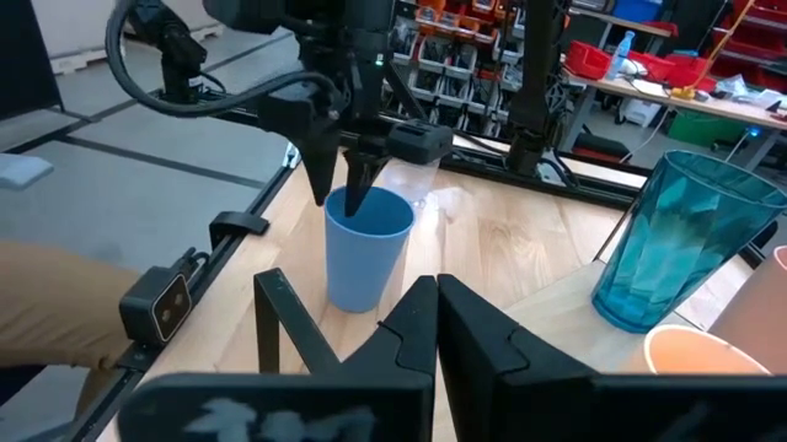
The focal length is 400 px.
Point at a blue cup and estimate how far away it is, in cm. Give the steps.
Position in the image: (364, 237)
Endpoints: (326, 249), (401, 249)
Apparent span = 401 − 326 = 75 px
Real span ≈ 6.6 cm
Distance = focal length × real span ÷ apparent span = 400 × 6.6 ÷ 75 = 35.2 cm
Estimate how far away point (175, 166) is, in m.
2.022
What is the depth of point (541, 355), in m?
0.062
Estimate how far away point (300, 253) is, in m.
0.443
